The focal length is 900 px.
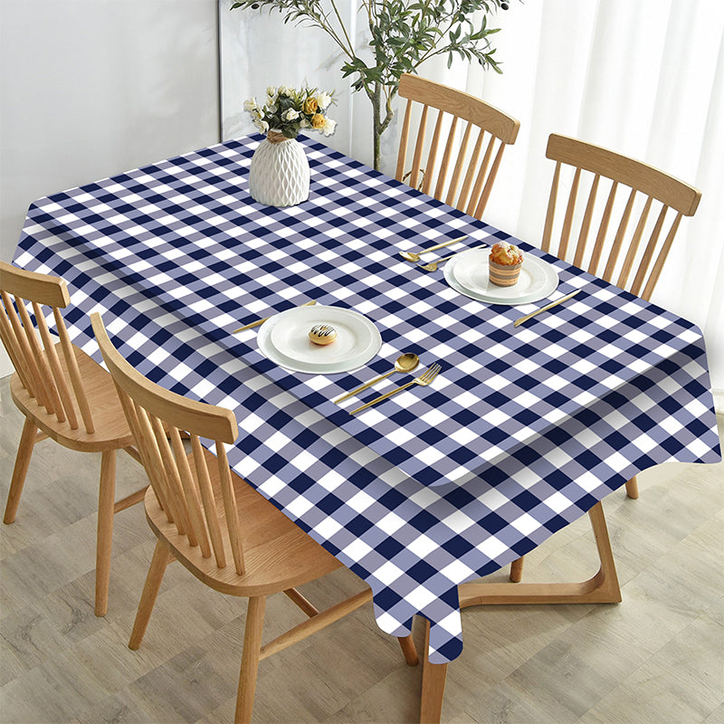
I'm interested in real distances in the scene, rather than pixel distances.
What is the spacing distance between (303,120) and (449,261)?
0.49 meters

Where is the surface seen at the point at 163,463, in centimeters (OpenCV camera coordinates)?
(-37, 19, 166)

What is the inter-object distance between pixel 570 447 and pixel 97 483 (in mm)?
1515

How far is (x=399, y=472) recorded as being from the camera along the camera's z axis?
158 cm

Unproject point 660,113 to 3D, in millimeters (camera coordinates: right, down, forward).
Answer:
(964, -803, 2912)

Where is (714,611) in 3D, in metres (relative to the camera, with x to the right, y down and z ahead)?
(0.89, 0.63, 2.28)

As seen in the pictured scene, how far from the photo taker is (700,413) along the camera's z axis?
179 centimetres

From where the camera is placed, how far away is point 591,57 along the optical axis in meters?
3.03

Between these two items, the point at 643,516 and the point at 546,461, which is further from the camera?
the point at 643,516

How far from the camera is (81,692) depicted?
6.69 ft

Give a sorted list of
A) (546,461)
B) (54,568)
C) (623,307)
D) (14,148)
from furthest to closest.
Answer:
(14,148) → (54,568) → (623,307) → (546,461)

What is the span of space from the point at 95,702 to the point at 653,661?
1.30m

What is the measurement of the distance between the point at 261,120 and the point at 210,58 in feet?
4.04

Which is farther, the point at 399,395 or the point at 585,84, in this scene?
the point at 585,84

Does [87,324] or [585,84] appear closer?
[87,324]

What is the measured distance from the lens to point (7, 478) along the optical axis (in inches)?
103

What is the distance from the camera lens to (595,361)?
1804 millimetres

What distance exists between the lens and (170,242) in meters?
2.14

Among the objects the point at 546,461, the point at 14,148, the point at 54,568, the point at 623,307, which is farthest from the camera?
the point at 14,148

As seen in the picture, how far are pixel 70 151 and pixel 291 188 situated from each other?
1.13 metres

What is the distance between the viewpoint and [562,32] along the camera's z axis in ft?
10.1

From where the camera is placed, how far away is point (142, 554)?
2.40 m

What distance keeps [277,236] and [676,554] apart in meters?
1.37
